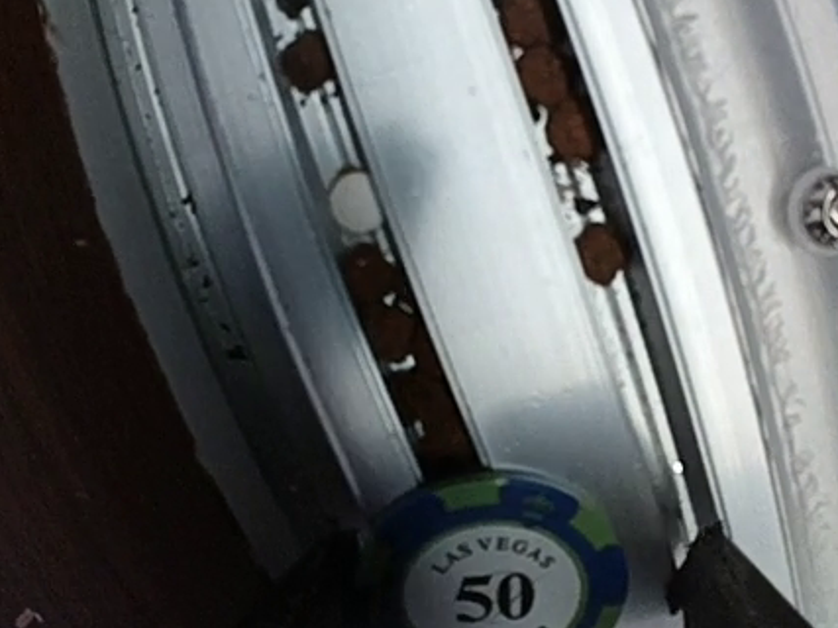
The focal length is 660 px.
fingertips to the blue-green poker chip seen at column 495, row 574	1.1 centimetres.
